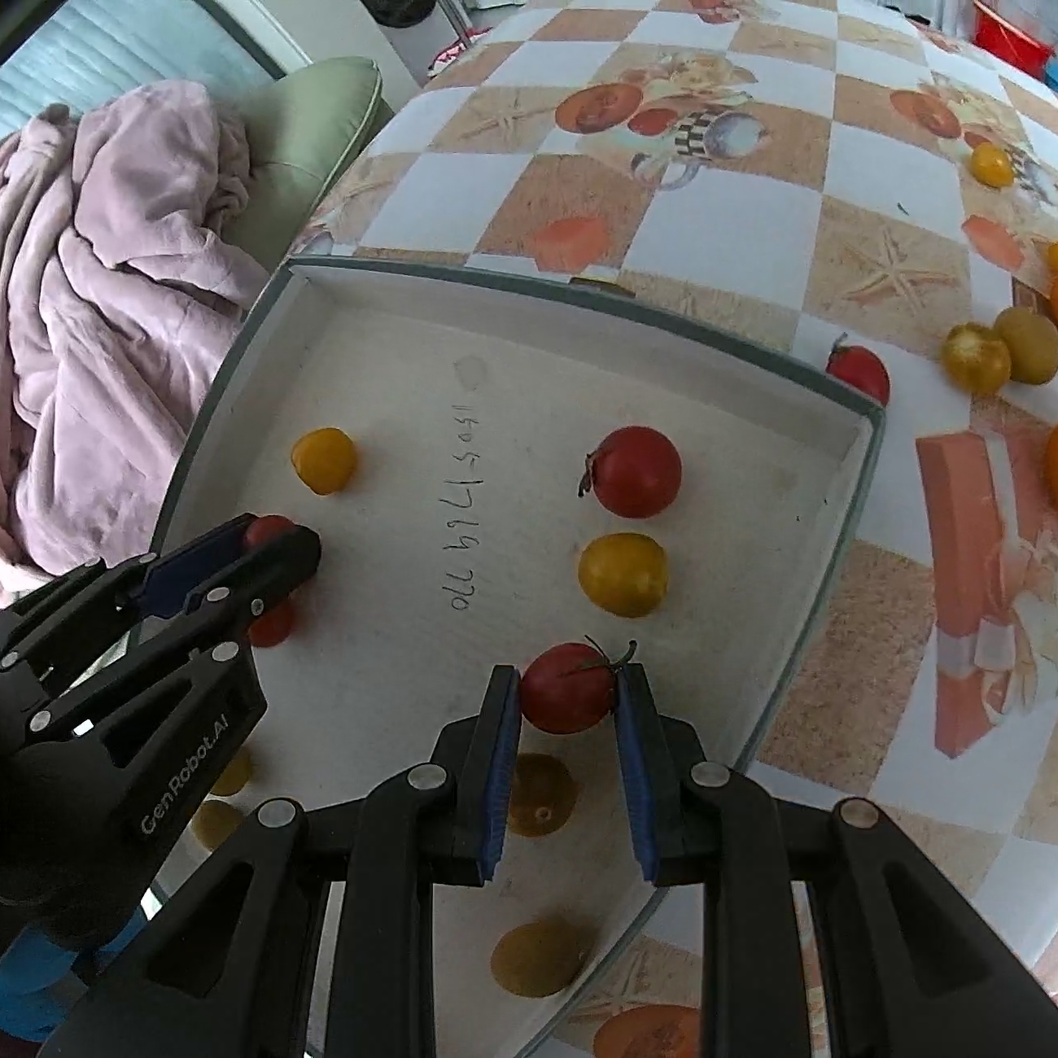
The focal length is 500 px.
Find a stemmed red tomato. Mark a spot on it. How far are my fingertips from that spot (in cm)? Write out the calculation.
Where the fingertips would meet: at (568, 693), depth ≈ 12.9 cm
Stemmed red tomato: at (566, 688), depth ≈ 11.2 cm
Ahead = object depth − fingertip depth = 11.2 − 12.9 = -1.7 cm
Right of the fingertips ≈ -0.1 cm
Down from the fingertips ≈ -0.6 cm
Distance = √(ahead² + right² + down²) = √((-1.7)² + (-0.1)² + (-0.6)²) = 1.8 cm
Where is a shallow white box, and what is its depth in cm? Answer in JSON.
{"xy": [861, 455], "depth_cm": 9.4}
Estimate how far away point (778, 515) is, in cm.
12.4
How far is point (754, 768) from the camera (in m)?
0.119
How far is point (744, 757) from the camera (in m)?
0.092
